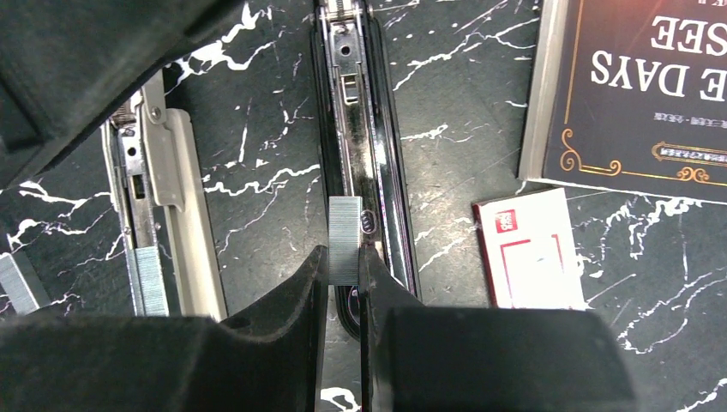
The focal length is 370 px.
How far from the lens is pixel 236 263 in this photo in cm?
18.9

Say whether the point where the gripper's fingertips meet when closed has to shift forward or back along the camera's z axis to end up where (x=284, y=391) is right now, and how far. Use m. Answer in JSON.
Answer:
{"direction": "back", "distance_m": 0.089}

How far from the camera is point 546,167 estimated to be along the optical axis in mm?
152

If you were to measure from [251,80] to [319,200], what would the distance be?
2.68 inches

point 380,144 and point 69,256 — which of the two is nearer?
point 380,144

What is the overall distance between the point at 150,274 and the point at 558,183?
183mm

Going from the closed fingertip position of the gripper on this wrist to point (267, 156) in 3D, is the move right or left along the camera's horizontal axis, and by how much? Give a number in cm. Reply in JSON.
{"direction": "left", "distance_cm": 4.0}

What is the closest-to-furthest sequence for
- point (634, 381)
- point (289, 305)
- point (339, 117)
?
point (289, 305) → point (339, 117) → point (634, 381)

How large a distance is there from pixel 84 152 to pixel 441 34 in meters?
0.190

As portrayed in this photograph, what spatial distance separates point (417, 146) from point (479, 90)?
0.128 ft

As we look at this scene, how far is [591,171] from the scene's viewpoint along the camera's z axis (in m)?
0.158

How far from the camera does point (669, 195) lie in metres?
0.163

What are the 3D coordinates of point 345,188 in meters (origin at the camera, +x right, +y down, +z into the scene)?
(-0.008, -0.009, 0.164)

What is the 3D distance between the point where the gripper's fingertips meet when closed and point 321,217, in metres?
0.040

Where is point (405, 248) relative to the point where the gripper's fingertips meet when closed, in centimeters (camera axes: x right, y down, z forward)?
(2.7, 0.0, 2.2)

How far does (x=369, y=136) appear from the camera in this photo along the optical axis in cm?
16.0

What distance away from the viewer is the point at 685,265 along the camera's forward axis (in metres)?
0.175

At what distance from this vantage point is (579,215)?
0.177m

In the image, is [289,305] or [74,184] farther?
[74,184]

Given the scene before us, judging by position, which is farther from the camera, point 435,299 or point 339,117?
point 435,299

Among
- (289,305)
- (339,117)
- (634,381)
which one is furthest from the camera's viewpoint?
(634,381)

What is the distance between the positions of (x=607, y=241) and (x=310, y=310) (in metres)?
0.157

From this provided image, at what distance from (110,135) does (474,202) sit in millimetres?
168

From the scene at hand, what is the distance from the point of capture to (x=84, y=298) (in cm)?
19.6

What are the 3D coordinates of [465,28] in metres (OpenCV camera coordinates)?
(0.048, -0.086, 0.175)

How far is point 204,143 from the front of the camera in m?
0.186

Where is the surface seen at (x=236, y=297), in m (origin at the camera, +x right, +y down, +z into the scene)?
(-0.066, 0.045, 0.190)
